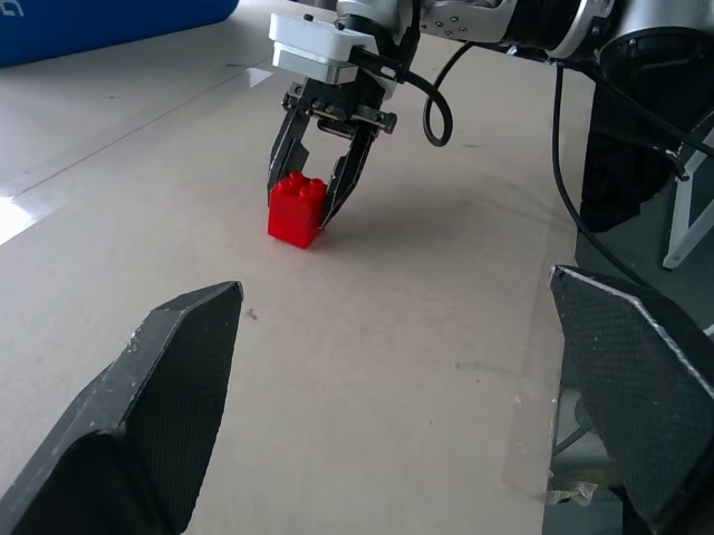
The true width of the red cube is 0.034 m.
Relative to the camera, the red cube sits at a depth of 0.281 m.
